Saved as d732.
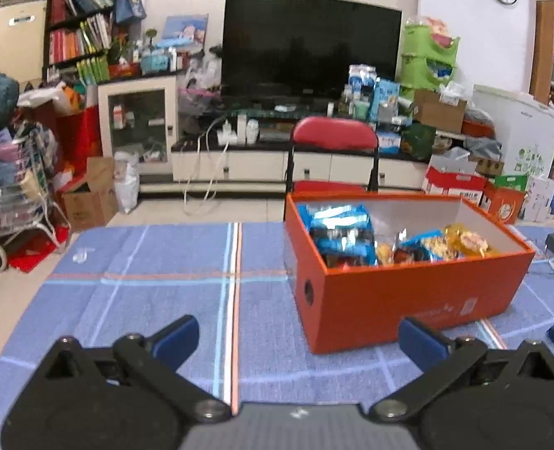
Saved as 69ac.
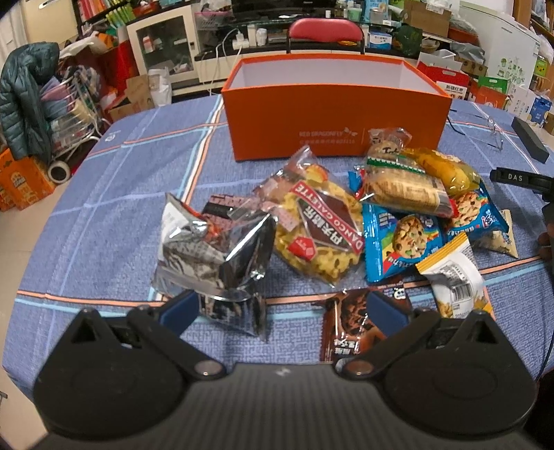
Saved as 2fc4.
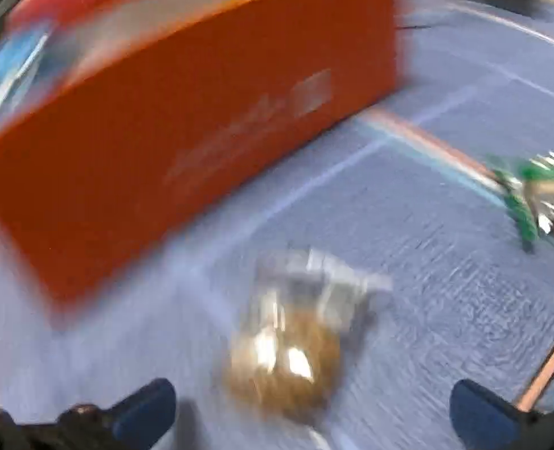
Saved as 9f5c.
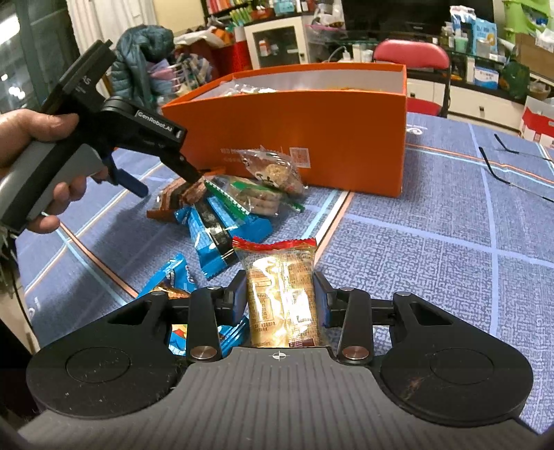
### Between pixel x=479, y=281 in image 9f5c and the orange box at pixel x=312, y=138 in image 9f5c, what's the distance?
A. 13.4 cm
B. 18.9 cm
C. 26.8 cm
B

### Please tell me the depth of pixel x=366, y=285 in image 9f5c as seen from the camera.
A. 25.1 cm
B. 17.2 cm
B

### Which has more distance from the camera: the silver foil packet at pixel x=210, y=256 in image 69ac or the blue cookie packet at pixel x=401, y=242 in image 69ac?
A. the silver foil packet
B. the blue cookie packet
B

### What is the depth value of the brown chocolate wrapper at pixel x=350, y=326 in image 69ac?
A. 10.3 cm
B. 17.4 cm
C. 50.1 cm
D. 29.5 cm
B

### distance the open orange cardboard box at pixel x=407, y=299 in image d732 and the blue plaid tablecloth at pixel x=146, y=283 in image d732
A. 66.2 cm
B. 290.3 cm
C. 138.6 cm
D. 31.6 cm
D

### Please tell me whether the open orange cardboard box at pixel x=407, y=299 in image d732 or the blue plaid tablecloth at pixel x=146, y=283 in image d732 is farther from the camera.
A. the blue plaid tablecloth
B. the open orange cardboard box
A

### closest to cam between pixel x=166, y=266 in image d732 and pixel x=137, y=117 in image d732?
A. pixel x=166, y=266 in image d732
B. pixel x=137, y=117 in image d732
A

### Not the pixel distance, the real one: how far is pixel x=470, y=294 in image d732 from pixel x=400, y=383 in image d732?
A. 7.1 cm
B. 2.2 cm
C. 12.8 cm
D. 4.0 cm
C

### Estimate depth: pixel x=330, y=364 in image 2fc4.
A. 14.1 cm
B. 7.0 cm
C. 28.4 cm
A

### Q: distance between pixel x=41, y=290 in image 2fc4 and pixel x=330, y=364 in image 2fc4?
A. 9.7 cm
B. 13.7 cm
B

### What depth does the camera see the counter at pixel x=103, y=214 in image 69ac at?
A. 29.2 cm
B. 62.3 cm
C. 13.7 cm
A

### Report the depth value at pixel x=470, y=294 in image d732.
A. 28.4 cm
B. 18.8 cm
A

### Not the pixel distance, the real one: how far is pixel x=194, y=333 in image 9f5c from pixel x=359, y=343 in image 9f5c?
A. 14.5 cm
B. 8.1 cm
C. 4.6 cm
C

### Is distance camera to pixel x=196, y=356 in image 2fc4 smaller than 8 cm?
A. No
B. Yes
A

